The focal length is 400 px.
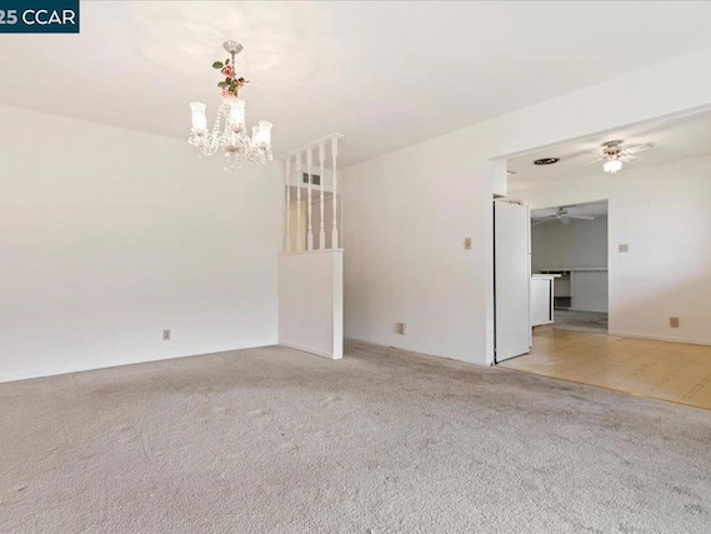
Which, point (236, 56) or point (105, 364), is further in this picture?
point (105, 364)

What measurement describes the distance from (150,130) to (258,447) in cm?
352

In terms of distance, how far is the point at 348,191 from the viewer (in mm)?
5745

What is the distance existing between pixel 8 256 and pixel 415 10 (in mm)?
3836

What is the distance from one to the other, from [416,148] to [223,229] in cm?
248

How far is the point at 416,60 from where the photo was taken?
2845 millimetres

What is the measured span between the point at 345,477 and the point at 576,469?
1.08 metres

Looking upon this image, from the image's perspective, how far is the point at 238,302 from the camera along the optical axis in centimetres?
488

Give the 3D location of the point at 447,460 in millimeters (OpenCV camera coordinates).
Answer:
(450, 946, 1976)

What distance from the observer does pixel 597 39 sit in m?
2.62

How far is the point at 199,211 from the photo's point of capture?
180 inches

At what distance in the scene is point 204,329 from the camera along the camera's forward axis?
4.60 m

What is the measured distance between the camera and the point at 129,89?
320cm

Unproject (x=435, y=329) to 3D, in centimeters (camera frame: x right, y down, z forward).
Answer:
(88, 69, 449)

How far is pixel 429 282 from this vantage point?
456 centimetres

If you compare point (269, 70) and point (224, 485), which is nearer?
point (224, 485)

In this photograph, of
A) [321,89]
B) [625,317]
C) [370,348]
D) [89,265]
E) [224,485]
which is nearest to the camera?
[224,485]

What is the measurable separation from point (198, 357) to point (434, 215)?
120 inches

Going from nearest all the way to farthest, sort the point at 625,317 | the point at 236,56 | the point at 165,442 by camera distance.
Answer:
1. the point at 165,442
2. the point at 236,56
3. the point at 625,317

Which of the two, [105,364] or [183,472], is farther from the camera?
[105,364]

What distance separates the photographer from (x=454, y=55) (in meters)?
2.79

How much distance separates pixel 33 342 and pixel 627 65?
5.35 meters

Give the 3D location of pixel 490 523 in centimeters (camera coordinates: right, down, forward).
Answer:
(49, 94, 149)
